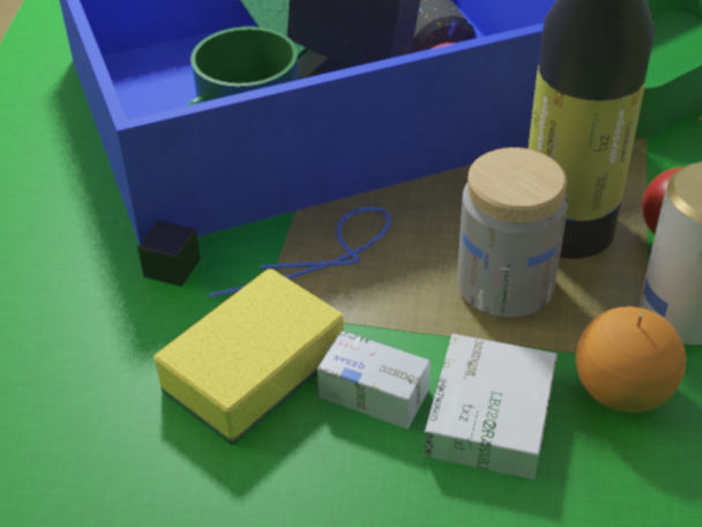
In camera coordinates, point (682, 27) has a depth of 1.092 meters.
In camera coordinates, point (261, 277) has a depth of 0.793 meters.
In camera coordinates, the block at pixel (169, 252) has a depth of 0.822 meters.
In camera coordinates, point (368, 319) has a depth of 0.813 meters.
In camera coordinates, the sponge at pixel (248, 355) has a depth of 0.738 meters.
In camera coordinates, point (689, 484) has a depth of 0.704 meters.
